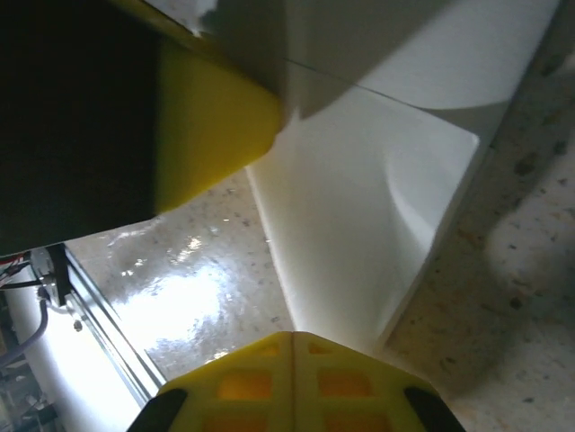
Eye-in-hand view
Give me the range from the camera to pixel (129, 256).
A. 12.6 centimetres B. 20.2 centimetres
B
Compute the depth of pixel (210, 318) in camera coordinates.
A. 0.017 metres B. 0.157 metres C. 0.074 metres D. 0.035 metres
B
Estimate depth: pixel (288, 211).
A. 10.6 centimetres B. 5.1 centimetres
A
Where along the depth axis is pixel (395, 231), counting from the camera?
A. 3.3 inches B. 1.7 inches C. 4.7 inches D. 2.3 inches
A
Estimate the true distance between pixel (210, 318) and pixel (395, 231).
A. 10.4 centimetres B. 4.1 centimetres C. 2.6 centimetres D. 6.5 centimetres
A
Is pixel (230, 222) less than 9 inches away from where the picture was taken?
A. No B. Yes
B
